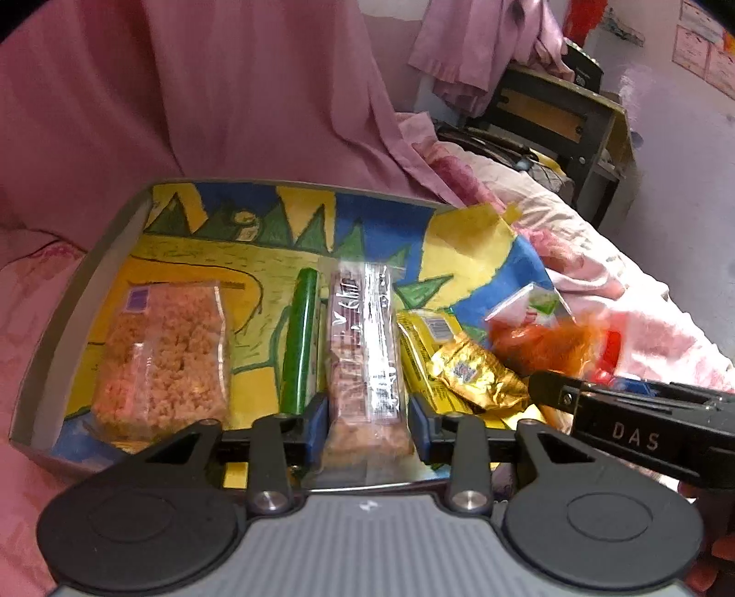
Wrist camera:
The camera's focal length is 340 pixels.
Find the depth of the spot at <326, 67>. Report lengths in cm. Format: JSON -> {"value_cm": 34.2}
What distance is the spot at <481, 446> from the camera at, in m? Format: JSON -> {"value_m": 0.082}
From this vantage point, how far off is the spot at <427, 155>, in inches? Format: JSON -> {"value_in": 17.4}
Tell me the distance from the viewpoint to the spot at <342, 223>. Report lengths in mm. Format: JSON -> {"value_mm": 296}
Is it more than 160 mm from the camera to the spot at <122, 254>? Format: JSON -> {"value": true}
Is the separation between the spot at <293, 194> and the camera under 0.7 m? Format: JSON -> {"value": true}
